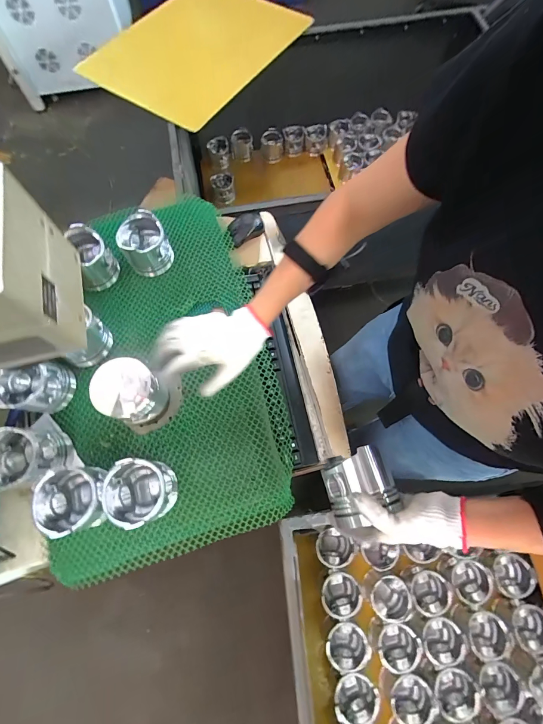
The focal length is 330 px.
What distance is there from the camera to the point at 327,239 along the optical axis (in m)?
0.43

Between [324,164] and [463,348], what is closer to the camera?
[463,348]

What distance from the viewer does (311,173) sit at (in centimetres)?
144.2

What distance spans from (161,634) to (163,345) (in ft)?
4.26

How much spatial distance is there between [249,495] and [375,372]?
0.32m

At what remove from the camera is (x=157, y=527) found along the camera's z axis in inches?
20.77

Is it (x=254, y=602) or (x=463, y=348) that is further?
(x=254, y=602)

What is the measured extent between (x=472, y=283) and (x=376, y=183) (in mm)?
177

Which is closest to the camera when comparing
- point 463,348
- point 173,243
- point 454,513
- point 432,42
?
point 463,348

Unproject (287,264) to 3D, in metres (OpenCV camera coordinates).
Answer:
(0.021, -0.132, 0.449)

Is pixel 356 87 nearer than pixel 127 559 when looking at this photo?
No

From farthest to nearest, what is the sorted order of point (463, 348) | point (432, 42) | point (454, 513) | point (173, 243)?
point (432, 42), point (173, 243), point (454, 513), point (463, 348)

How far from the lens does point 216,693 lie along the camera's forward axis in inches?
44.86

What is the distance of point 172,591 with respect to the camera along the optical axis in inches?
51.98

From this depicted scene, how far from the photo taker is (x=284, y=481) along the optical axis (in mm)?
576

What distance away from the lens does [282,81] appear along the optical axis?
3.623ft

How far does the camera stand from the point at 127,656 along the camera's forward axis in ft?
3.84

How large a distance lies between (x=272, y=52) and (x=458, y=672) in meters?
2.25

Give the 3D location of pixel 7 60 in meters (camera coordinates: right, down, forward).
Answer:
(-1.390, -1.586, 1.742)

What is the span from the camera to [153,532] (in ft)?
1.72

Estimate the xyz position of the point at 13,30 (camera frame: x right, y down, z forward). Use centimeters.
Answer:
(-129.1, -165.9, 165.5)

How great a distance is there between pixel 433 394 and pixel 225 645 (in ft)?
4.59

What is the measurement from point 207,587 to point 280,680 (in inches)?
15.78
